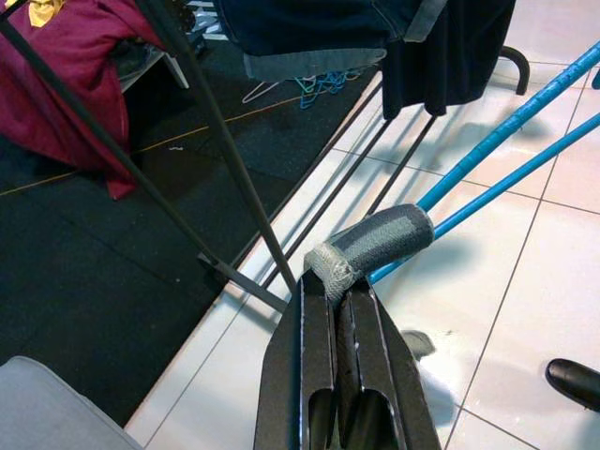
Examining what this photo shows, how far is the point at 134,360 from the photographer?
957 mm

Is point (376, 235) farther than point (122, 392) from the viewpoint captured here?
No

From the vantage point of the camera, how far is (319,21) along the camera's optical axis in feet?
1.62

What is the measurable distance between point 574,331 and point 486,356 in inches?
7.34

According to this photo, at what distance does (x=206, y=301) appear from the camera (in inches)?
39.62

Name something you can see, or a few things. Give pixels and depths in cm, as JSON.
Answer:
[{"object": "grey cloth", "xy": [369, 246], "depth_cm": 8.6}]

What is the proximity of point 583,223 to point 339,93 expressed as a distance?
2.765 feet

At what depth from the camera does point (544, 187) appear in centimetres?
97.2

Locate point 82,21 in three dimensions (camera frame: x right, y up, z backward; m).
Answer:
(-0.686, 0.635, -1.167)

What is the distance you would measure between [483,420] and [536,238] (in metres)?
0.44

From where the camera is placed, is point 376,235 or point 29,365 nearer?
point 376,235

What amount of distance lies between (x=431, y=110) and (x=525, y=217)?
1.174 ft

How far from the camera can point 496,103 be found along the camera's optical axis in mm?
1178

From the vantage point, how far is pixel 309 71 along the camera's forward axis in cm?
54.1

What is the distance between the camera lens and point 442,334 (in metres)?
0.82

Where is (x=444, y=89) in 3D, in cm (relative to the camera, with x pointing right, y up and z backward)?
(34.1, 32.2, -89.4)

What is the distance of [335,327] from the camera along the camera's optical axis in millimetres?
79

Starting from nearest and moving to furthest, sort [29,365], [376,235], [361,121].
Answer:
[376,235] → [29,365] → [361,121]
